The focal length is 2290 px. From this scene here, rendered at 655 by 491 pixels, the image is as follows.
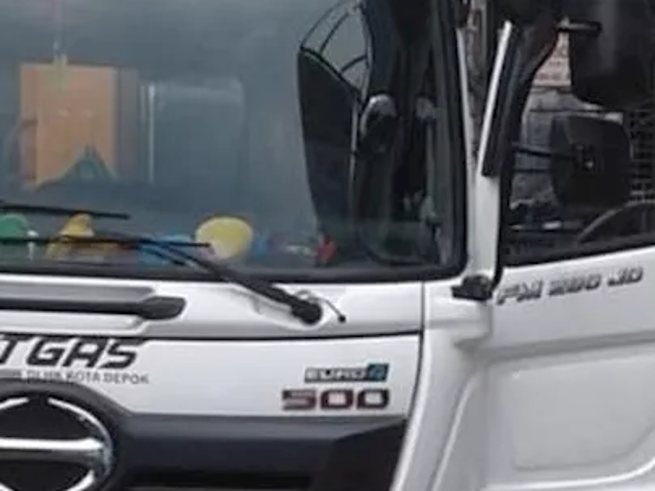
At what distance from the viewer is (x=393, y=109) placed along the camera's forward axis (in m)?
6.20

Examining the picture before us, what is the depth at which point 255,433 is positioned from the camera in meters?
5.69

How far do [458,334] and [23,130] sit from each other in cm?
125

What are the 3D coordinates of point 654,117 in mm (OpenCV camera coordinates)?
(1308, -513, 9118)

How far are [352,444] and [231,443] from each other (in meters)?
0.31

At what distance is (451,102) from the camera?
630 centimetres

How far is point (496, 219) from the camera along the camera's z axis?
6.32m

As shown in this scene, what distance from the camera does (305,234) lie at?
6.01 m

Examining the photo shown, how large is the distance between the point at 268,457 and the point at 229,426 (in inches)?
4.9

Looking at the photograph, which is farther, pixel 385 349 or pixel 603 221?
pixel 603 221

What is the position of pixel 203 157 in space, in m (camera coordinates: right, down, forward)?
(-0.32, -0.23, 6.05)

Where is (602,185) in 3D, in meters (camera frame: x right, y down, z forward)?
(0.81, -0.18, 6.72)

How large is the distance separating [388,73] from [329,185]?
380 millimetres

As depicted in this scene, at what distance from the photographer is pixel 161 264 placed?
19.2 ft

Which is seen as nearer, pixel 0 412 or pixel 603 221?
pixel 0 412

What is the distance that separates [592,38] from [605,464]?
4.56ft

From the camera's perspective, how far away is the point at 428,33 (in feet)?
20.8

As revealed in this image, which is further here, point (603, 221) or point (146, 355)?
point (603, 221)

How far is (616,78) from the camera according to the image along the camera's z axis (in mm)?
6199

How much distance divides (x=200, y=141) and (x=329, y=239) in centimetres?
43

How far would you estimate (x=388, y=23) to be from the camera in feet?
20.6
